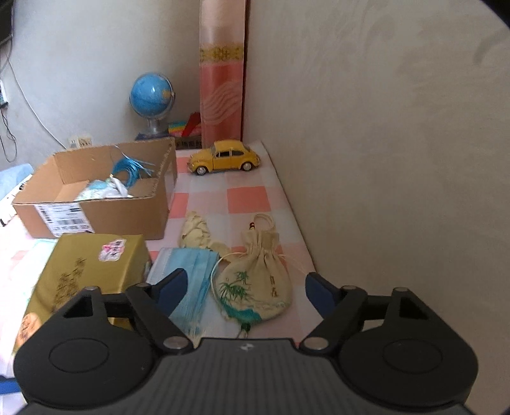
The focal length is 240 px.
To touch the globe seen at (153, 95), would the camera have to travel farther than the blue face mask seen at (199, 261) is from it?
yes
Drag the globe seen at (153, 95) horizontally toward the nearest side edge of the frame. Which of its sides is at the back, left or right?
right
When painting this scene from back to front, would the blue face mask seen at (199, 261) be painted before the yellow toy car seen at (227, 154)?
no
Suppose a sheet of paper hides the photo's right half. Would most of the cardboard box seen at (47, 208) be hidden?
no
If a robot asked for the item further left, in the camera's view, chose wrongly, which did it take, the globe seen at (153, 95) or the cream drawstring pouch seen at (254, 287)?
the cream drawstring pouch
